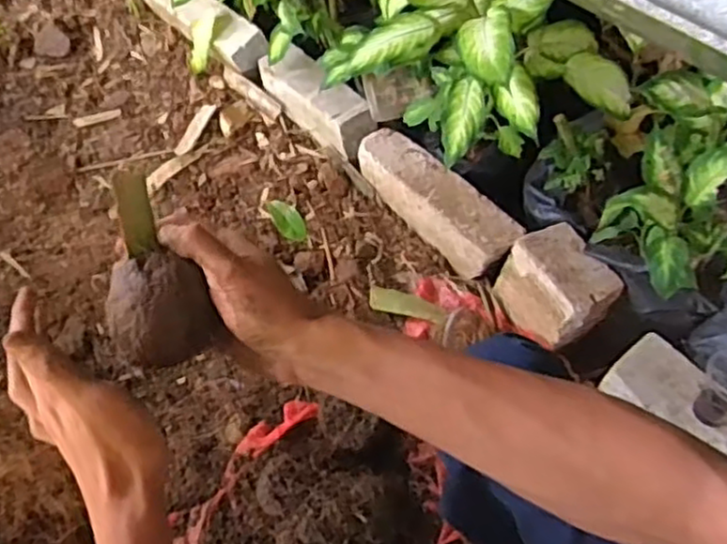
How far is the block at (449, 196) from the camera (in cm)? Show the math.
Edges: (361, 142), (502, 259)
Physical size ≈ 29.6 cm
Size in the image = √((502 − 361)² + (259 − 142)²) = 183 px
Focal length ≈ 710 px
Distance = focal length × physical size / size in the image = 710 × 29.6 / 183 = 114.8 cm
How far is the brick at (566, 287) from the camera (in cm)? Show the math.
Edges: (515, 241), (596, 325)
Physical size ≈ 16.8 cm
Size in the image = √((596 − 515)² + (325 − 241)²) = 117 px
Distance = focal length × physical size / size in the image = 710 × 16.8 / 117 = 101.9 cm
